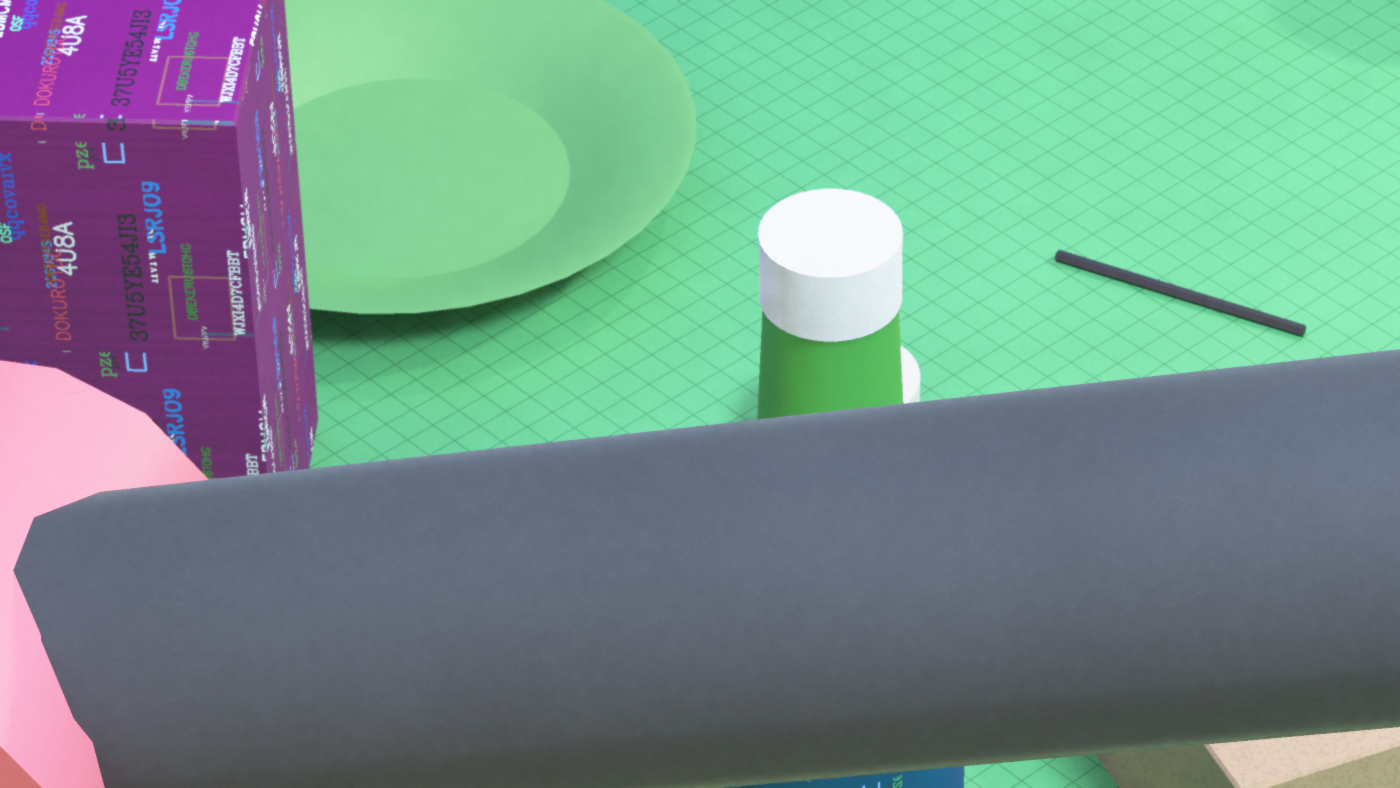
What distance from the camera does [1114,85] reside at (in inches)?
60.91

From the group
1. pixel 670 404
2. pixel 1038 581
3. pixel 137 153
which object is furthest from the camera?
pixel 670 404

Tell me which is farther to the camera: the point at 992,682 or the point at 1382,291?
the point at 1382,291

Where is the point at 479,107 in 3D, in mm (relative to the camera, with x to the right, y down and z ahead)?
(-63, -82, 1537)

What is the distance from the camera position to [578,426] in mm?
1433

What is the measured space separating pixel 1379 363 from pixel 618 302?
671 mm

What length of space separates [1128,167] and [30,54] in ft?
1.18

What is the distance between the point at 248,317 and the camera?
1.31 m

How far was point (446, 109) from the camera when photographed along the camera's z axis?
1.54 meters

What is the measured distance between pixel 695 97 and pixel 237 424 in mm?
260

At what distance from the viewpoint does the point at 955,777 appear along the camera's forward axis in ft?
3.94

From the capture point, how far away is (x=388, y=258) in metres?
1.48

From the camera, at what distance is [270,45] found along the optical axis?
4.350 ft

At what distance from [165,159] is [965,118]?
32.8cm

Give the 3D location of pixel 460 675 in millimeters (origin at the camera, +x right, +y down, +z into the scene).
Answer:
(-37, 44, 836)

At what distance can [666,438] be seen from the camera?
0.85 metres

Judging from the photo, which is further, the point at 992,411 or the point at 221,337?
the point at 221,337

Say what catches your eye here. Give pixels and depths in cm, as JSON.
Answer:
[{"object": "plate", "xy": [475, 145], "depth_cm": 152.3}]
